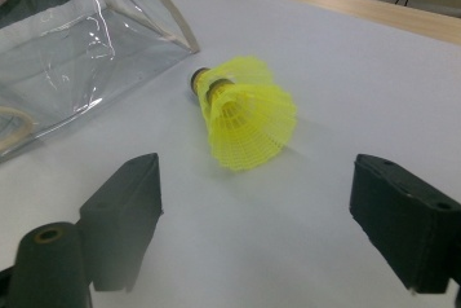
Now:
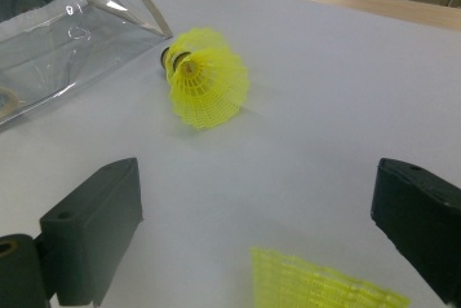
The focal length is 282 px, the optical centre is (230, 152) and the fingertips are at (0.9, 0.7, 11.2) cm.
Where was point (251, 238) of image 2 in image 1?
out of view
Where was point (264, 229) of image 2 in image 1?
out of view
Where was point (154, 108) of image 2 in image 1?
[183, 138]
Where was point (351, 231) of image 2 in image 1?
out of view
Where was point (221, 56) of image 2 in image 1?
[267, 90]
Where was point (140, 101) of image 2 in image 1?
[167, 129]
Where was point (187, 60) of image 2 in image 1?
[230, 92]
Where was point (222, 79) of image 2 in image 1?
[263, 112]
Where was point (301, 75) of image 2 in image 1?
[348, 109]
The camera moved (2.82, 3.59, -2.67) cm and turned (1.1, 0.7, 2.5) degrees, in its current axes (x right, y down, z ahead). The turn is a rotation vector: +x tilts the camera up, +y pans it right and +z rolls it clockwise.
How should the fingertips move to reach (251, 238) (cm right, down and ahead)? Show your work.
Match in image 1: out of view, so can't triangulate
Depth by eye ≈ 17.0 cm
Right of the camera = (x - centre x) · depth / focal length = (251 - 230) · 17.0 / 282 = 1.3 cm
Down from the camera = (y - centre y) · depth / focal length = (238 - 152) · 17.0 / 282 = 5.2 cm
From the fingertips = (right, down, depth) - fingertips = (1.3, 5.2, 17.0) - (0.9, 0.7, 11.2) = (0.4, 4.5, 5.8) cm
Between the fingers? no
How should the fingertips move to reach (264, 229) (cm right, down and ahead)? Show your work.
Match in image 1: out of view, so can't triangulate
Depth by eye ≈ 17.3 cm
Right of the camera = (x - centre x) · depth / focal length = (264 - 230) · 17.3 / 282 = 2.1 cm
Down from the camera = (y - centre y) · depth / focal length = (229 - 152) · 17.3 / 282 = 4.7 cm
From the fingertips = (right, down, depth) - fingertips = (2.1, 4.7, 17.3) - (0.9, 0.7, 11.2) = (1.2, 4.0, 6.1) cm
Between the fingers? no
